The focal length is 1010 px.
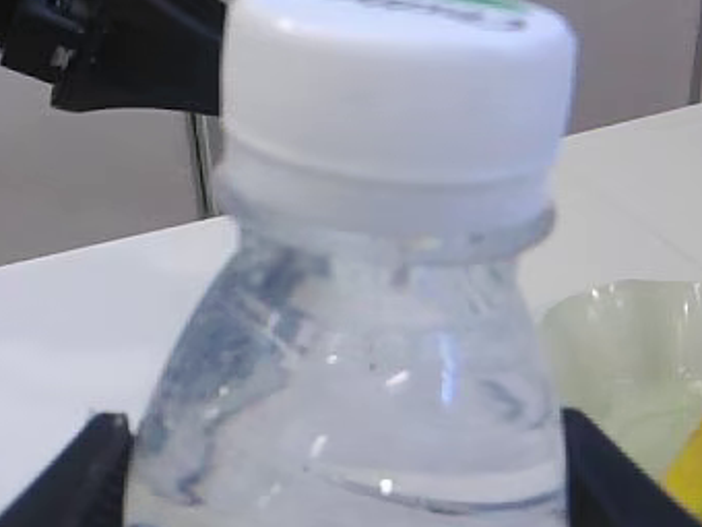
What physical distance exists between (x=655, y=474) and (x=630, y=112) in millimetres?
1225

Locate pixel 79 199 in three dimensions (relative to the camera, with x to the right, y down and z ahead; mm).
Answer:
(-380, -90, 1414)

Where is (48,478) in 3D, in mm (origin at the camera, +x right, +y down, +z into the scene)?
(-29, 21, 99)

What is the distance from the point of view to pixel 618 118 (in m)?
1.709

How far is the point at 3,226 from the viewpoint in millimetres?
1447

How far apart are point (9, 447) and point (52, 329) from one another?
0.421ft

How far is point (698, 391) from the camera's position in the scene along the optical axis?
64.4 centimetres

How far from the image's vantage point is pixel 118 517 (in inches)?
4.03

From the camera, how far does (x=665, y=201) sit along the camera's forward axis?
87.6 cm

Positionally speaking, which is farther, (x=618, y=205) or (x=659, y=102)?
(x=659, y=102)

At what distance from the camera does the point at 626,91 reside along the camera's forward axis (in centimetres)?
169.1

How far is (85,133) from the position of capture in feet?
4.466

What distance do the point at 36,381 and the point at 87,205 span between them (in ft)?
2.471

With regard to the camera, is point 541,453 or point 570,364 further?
point 570,364

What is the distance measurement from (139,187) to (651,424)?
929 mm

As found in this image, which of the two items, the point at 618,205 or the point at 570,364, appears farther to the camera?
the point at 618,205

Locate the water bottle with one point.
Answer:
(358, 453)

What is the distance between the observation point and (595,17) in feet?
5.269
